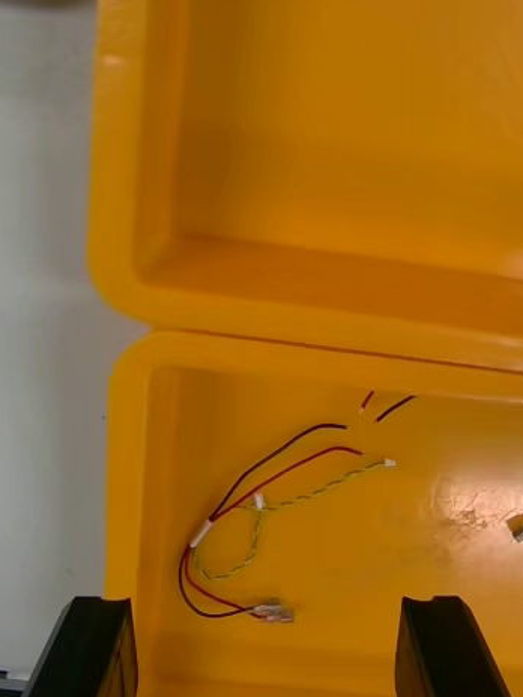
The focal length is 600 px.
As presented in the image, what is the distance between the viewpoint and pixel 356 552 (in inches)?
14.00

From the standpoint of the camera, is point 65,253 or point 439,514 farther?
point 439,514

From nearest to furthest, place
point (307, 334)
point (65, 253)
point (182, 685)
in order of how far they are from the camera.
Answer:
point (307, 334), point (65, 253), point (182, 685)

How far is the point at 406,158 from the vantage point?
10.23 inches

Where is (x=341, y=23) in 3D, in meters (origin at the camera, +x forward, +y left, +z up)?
(0.237, -0.033, 0.134)

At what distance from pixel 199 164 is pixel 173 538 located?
0.708 ft

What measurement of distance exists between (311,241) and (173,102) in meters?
0.086

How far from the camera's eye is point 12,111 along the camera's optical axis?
0.257 m

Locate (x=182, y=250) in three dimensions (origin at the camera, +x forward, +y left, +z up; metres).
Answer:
(0.262, 0.035, 0.044)

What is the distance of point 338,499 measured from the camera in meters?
0.339

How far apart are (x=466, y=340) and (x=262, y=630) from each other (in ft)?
0.833

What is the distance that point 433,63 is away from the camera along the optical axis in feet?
0.796

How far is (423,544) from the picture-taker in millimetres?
353

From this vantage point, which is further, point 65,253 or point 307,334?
point 65,253

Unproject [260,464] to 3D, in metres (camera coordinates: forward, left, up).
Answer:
(0.330, 0.000, -0.064)

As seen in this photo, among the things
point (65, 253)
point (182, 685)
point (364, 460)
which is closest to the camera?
point (65, 253)

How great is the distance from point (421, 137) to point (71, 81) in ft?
0.505

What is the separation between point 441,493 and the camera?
33.7 centimetres

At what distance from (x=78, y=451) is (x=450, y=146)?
0.808 feet

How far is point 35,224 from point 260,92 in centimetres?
12.1

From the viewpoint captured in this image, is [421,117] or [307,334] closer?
[307,334]

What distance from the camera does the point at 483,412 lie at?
315mm

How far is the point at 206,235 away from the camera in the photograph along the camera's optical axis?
0.277 metres
